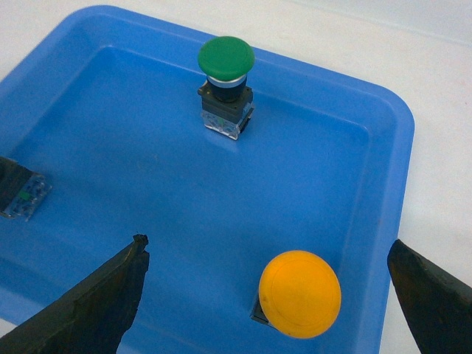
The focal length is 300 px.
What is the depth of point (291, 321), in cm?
13.6
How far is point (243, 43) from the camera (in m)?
0.216
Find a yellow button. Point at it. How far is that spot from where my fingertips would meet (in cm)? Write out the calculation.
Where the fingertips would meet: at (267, 250), depth ≈ 10.1 cm
Yellow button: at (298, 294), depth ≈ 14.0 cm
Forward = object depth − fingertip depth = 14.0 − 10.1 = 3.9 cm
Right of the fingertips ≈ 1.8 cm
Down from the fingertips ≈ 3.0 cm
Distance = √(forward² + right² + down²) = √(3.9² + 1.8² + 3.0²) = 5.2 cm
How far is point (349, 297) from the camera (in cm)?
19.7
